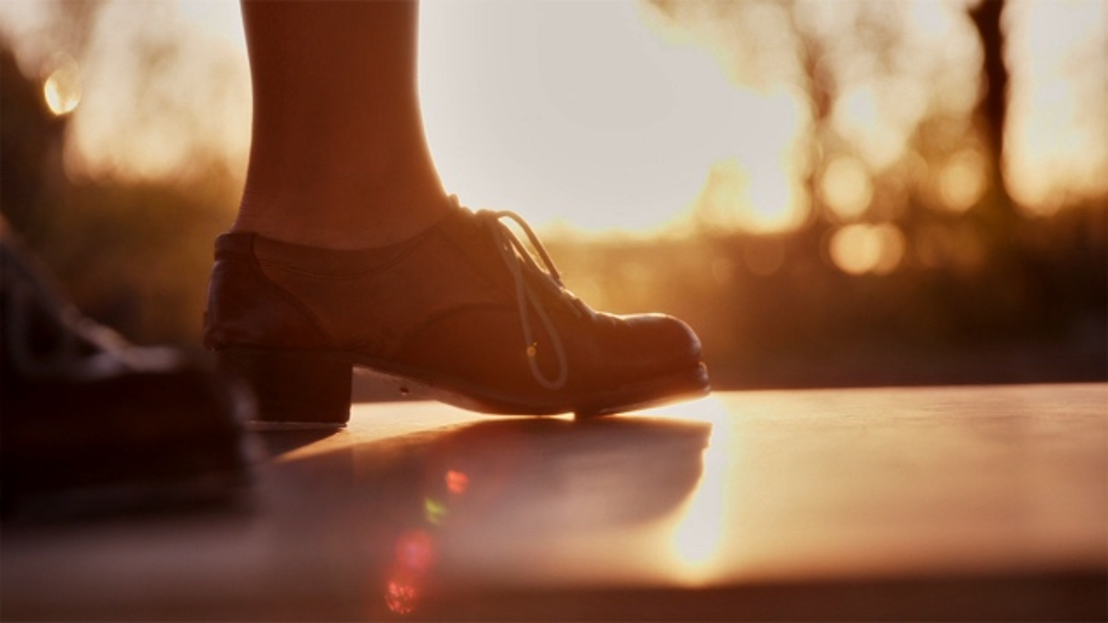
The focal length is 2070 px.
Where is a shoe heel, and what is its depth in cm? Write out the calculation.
Position in the image: (291, 386)
Edge pixels: (217, 364), (348, 402)
Size in pixels = √((348 - 217)² + (402 - 364)²) = 136 px
True size ≈ 6.8 cm
Distance from the camera = focal length × true size / size in pixels = 2070 × 6.8 / 136 = 103.5 cm
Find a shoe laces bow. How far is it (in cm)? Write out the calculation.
Position in the image: (530, 291)
Edge pixels: (506, 211), (563, 385)
Size in pixels = √((563 - 506)² + (385 - 211)²) = 183 px
True size ≈ 9.3 cm
Distance from the camera = focal length × true size / size in pixels = 2070 × 9.3 / 183 = 105.2 cm
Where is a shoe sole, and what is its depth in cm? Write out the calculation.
Position in the image: (331, 379)
Edge pixels: (220, 369), (705, 393)
Size in pixels = √((705 - 220)² + (393 - 369)²) = 486 px
True size ≈ 24.4 cm
Distance from the camera = focal length × true size / size in pixels = 2070 × 24.4 / 486 = 103.9 cm
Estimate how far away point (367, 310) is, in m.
1.03
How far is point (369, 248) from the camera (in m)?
1.04
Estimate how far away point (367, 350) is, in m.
1.04
